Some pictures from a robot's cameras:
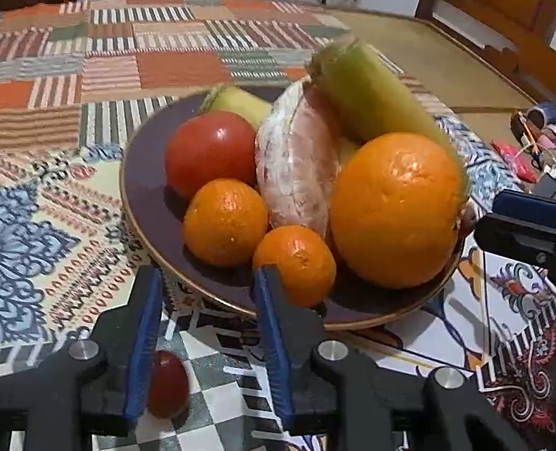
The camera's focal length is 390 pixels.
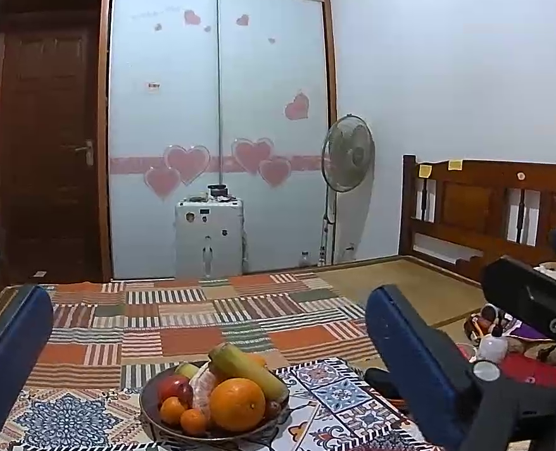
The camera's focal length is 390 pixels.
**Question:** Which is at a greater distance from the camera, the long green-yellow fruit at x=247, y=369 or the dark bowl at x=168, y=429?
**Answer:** the long green-yellow fruit

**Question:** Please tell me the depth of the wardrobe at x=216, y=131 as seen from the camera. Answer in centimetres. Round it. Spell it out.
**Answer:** two hundred thirty-three centimetres

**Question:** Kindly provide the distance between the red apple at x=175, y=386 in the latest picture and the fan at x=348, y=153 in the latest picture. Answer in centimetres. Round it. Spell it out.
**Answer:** one hundred eighty-two centimetres

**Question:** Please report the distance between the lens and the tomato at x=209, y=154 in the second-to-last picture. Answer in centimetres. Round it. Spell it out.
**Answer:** seventeen centimetres

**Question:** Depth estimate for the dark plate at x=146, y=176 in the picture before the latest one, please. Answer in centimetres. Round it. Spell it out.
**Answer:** nineteen centimetres

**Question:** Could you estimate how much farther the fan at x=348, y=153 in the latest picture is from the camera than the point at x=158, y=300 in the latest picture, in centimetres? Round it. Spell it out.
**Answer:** seventy-five centimetres

